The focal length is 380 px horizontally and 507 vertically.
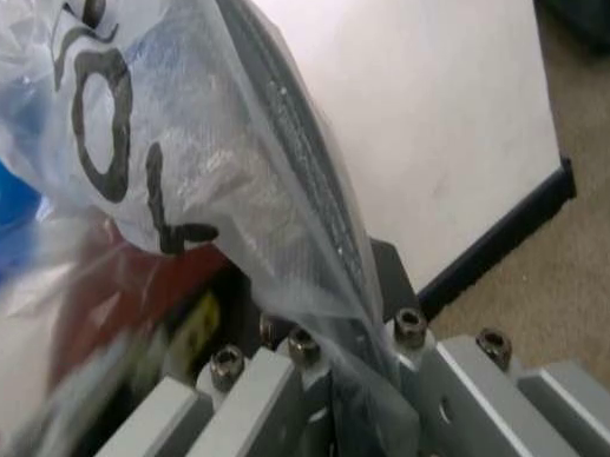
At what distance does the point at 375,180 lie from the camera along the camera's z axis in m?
0.510

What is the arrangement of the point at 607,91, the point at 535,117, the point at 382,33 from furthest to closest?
the point at 607,91, the point at 535,117, the point at 382,33

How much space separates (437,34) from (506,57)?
107 mm

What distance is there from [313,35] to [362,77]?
72mm

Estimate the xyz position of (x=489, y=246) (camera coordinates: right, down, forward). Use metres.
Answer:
(0.279, 0.021, 0.594)

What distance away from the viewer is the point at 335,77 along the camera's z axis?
449 mm

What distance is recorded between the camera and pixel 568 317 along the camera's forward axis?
51.7 centimetres

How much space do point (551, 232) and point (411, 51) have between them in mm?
322

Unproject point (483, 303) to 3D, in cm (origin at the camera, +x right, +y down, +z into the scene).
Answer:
(26.8, 8.5, 58.8)

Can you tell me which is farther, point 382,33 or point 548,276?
point 548,276

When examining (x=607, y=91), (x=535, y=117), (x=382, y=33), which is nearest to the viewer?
(x=382, y=33)

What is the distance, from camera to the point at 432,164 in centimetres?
52.5

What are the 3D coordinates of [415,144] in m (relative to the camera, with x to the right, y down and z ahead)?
(0.144, -0.082, 0.508)

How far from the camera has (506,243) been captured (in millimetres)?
600

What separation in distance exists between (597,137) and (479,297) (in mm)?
284

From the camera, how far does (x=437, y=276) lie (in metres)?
0.597

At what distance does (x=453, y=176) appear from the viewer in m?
0.541

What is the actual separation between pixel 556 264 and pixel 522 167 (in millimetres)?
114

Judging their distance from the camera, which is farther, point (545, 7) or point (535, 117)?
point (545, 7)

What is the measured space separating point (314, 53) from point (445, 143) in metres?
0.206

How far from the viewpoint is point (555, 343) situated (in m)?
0.509

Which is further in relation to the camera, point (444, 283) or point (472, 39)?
point (444, 283)

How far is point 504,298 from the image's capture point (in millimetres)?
576
